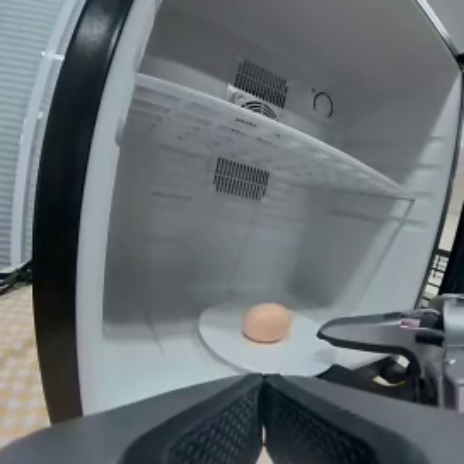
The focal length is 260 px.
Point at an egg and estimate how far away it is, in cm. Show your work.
Pixel: (268, 323)
Opposite edges: (243, 324), (290, 324)
Apparent span = 290 - 243 = 47 px
Actual span ~ 5.0 cm
Distance = focal length * actual span / apparent span = 260 * 5.0 / 47 = 27.7 cm
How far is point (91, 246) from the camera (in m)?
0.112
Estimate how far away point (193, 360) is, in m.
0.218
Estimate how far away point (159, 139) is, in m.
0.276
